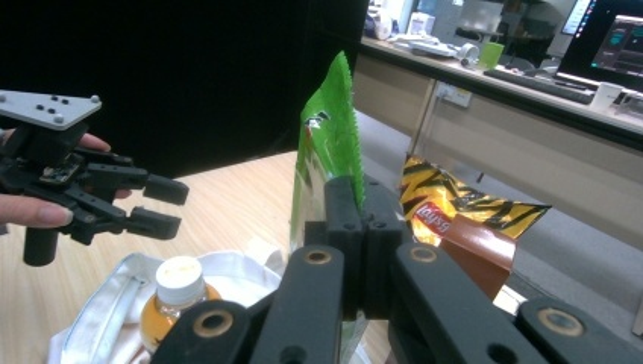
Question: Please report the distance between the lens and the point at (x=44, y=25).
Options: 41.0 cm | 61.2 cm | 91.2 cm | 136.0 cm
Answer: 91.2 cm

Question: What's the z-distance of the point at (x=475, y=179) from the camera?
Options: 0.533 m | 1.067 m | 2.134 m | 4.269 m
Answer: 2.134 m

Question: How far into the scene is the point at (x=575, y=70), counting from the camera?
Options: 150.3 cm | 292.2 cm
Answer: 150.3 cm

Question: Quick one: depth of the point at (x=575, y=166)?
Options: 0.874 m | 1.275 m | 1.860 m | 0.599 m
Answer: 1.275 m

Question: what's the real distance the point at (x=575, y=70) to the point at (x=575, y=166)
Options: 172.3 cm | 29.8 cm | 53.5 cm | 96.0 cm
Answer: 53.5 cm

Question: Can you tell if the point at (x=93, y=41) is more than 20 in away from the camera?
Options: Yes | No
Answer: Yes

